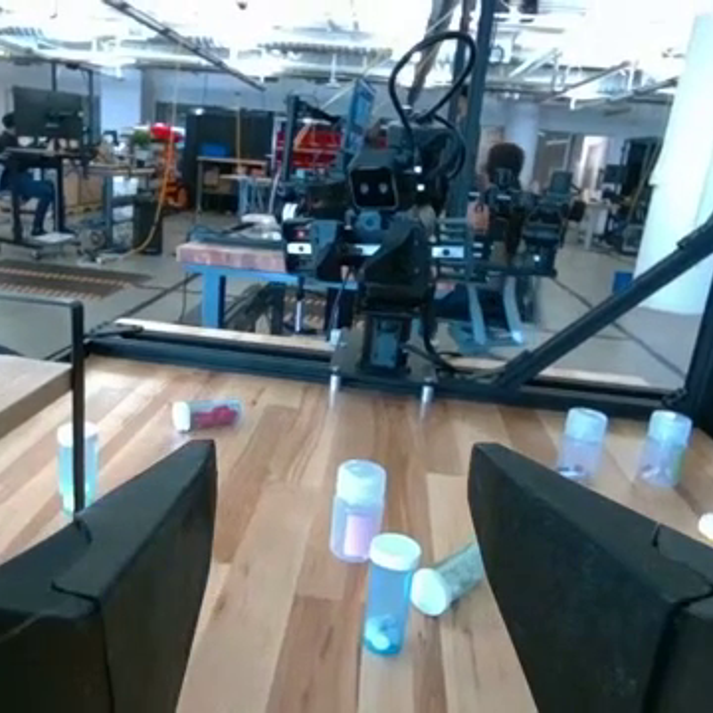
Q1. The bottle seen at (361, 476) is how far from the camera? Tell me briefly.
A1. About 16.5 in from the camera.

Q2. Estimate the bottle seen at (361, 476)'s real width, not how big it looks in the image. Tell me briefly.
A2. 1.2 in or so.

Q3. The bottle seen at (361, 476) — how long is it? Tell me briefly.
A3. It measures roughly 2.7 in.

